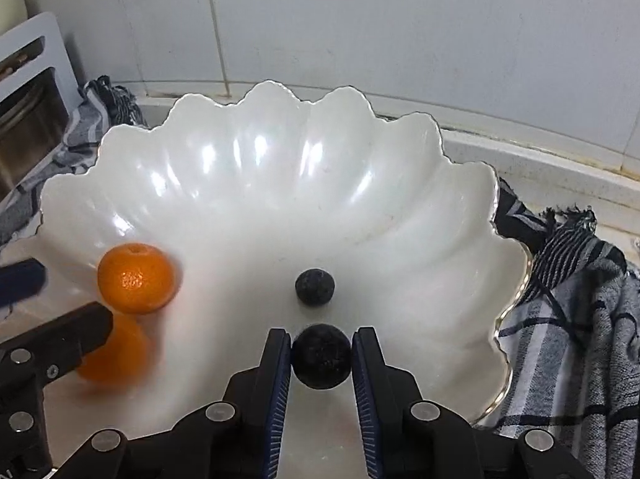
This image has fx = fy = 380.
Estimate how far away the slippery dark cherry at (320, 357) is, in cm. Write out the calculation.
True size ~ 2.1 cm
Edge pixels: (320, 323), (320, 389)
Size in pixels = 389 - 323 = 66 px
Distance from the camera = focal length * true size / size in pixels = 380 * 2.1 / 66 = 12.1 cm
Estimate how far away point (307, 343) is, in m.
0.11
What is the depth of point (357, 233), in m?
0.25
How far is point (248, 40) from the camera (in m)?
0.27
